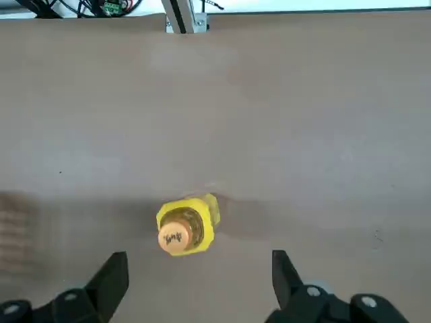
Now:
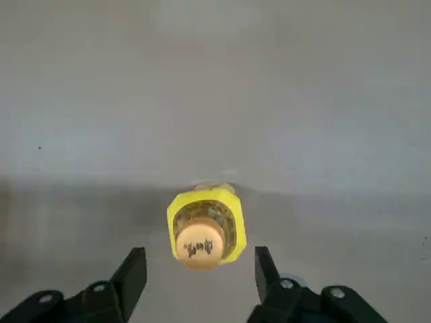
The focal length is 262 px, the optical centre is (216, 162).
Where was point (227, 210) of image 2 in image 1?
[196, 214]
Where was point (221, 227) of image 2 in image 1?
[190, 224]
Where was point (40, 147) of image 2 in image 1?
[60, 172]
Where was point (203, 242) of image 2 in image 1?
[175, 234]
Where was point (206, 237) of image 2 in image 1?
[177, 231]
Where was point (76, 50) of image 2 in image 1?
[86, 91]
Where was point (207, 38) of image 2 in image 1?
[190, 75]
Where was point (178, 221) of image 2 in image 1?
[162, 222]
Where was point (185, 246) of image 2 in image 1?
[164, 237]
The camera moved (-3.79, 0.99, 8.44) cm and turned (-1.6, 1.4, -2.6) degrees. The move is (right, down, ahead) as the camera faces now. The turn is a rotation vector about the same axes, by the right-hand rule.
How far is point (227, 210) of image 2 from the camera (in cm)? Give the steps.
Match in image 1: (196, 214)
Lens distortion: small
Corrected for the turn = (196, 214) rotated by (1.6, -1.4, 2.6) degrees = (187, 205)
Disparity in x = 187 - 227 = -40 px
Pixels from centre = 187 - 216 = -29 px
Depth = (focal length * move right - pixels from centre * move ahead) / disparity = (262 * (-3.79) - (-29) * 8.44) / (-40) = (-992.98 - (-244.76)) / (-40) = -748.22 / (-40) = 18.7 cm
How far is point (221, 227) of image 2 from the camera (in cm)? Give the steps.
Match in image 1: (190, 224)
Lens distortion: small
Corrected for the turn = (190, 224) rotated by (1.6, -1.4, 2.6) degrees = (181, 215)
Disparity in x = 181 - 221 = -40 px
Pixels from centre = 181 - 216 = -35 px
Depth = (focal length * move right - pixels from centre * move ahead) / disparity = (262 * (-3.79) - (-35) * 8.44) / (-40) = (-992.98 - (-295.4)) / (-40) = -697.58 / (-40) = 17.4 cm
